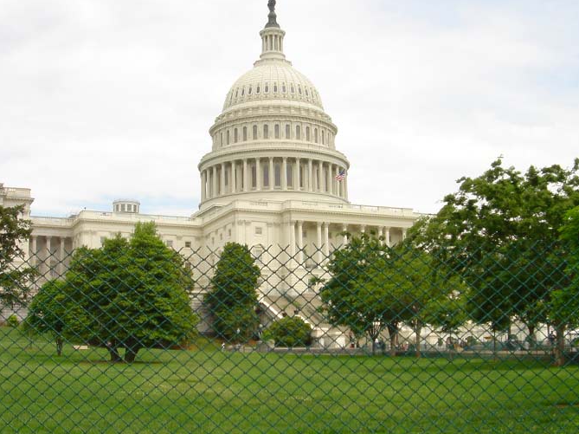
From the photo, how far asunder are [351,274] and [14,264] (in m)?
67.9

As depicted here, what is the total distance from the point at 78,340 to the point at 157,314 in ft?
17.6

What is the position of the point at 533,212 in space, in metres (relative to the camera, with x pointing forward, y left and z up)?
(33.06, -9.39, 0.16)

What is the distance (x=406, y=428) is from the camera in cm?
1504

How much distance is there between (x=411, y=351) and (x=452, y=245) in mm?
13682

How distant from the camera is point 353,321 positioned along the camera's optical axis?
1226 centimetres

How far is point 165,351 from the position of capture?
31.7 ft

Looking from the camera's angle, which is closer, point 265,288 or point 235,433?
point 235,433

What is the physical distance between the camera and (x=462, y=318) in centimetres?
1222

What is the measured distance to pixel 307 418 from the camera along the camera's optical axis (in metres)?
16.9

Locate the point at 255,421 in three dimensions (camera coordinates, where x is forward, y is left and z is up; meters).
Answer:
(16.81, 0.67, -4.03)

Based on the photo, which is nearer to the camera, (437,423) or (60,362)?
(60,362)

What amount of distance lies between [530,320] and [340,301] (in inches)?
144

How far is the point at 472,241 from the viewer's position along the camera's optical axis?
30901mm

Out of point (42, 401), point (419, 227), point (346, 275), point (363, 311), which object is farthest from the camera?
point (419, 227)

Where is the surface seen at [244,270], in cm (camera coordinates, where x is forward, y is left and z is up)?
(858, 45, -54)

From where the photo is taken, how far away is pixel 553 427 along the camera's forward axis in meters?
14.8

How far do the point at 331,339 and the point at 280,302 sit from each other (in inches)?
2644

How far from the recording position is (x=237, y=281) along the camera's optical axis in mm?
10128

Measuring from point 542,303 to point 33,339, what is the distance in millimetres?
6433

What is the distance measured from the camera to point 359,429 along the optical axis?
15245 millimetres

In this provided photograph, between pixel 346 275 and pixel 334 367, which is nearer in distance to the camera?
pixel 346 275

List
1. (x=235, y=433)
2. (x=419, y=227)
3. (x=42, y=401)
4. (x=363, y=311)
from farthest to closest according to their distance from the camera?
1. (x=419, y=227)
2. (x=42, y=401)
3. (x=235, y=433)
4. (x=363, y=311)
